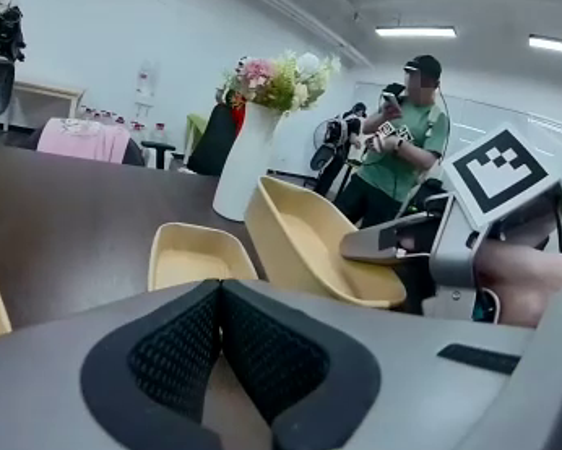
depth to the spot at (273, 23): 3.082 m
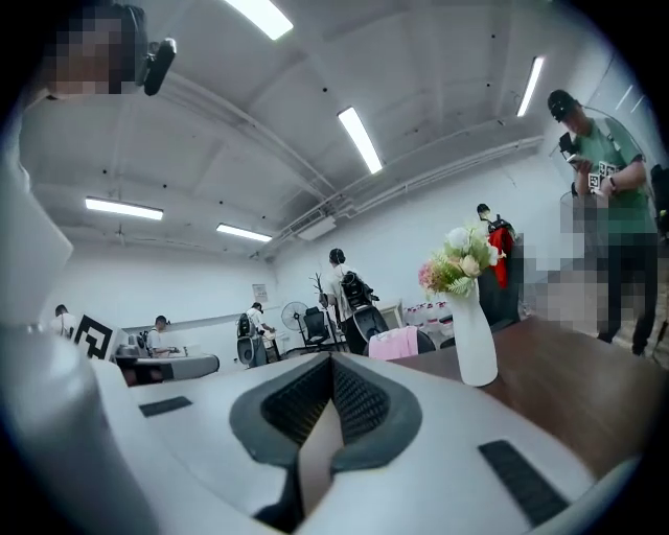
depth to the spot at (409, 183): 2.528 m
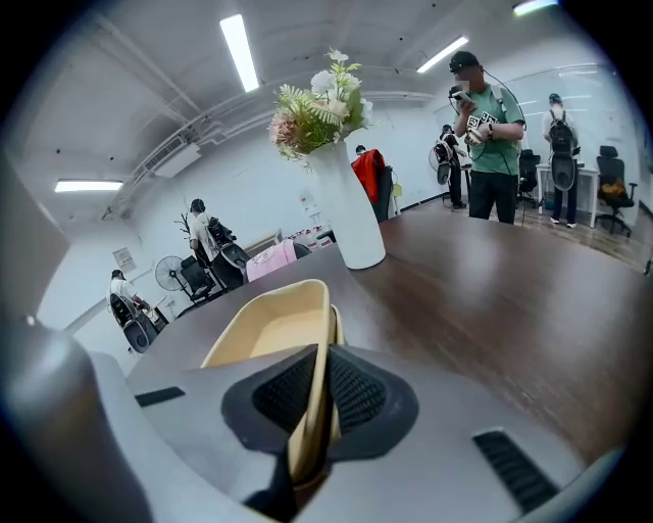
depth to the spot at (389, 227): 0.465 m
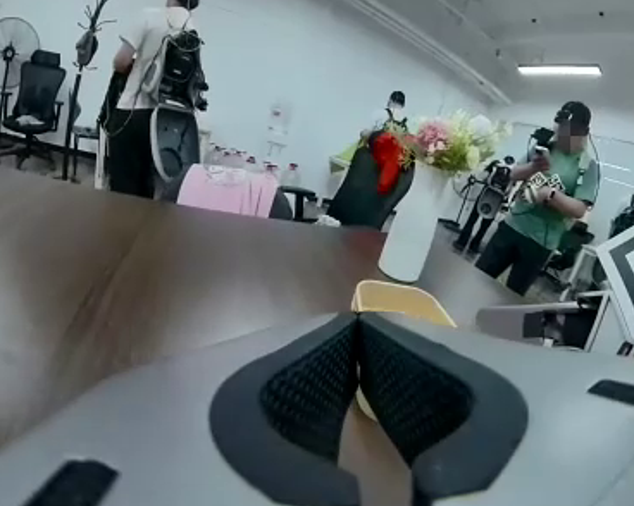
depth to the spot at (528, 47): 2.558 m
